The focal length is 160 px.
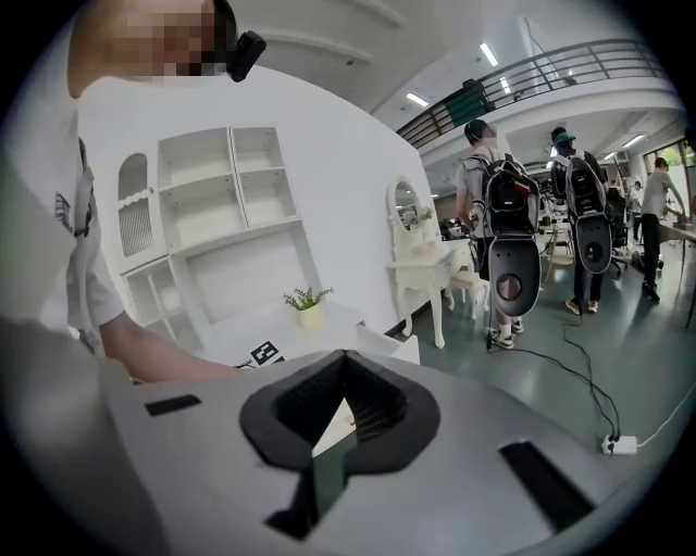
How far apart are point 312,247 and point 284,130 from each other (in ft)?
3.28

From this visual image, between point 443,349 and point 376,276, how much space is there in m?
0.87

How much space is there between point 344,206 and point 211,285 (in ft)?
3.63

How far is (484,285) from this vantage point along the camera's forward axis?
1.40 metres

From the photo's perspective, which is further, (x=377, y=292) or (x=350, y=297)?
(x=377, y=292)

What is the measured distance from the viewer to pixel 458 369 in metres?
0.98

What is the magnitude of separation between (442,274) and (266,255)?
1.30 metres

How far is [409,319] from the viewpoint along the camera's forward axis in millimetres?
1545

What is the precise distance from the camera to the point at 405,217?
5.671ft

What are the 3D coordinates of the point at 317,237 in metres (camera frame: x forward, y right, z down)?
(1.174, -0.225, -0.259)

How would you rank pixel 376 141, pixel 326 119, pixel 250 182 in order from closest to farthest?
1. pixel 250 182
2. pixel 326 119
3. pixel 376 141

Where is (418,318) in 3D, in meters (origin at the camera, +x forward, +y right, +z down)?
(1.776, 0.807, 0.530)

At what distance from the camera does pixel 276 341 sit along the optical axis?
659mm

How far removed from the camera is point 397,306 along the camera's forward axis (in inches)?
64.74

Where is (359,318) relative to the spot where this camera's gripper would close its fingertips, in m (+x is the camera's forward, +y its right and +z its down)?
(0.573, 0.056, 0.141)

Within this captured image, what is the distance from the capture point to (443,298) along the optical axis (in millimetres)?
2010

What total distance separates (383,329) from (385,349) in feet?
3.33

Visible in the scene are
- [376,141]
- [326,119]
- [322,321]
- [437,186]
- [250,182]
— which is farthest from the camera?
[437,186]

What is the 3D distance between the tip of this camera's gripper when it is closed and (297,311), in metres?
0.67

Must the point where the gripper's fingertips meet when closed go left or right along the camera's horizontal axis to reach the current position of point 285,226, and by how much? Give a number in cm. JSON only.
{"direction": "left", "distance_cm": 37.5}

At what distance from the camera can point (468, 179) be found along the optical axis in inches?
32.64

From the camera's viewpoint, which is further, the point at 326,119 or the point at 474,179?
the point at 326,119

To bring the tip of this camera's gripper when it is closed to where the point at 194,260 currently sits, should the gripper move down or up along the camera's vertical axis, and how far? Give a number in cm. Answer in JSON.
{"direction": "up", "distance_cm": 12.9}

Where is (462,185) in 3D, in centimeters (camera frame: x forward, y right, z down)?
(88.1, 75.5, -57.7)

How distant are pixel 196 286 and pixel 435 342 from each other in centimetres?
183.6

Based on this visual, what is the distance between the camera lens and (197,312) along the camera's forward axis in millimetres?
678

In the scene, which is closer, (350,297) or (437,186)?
(350,297)
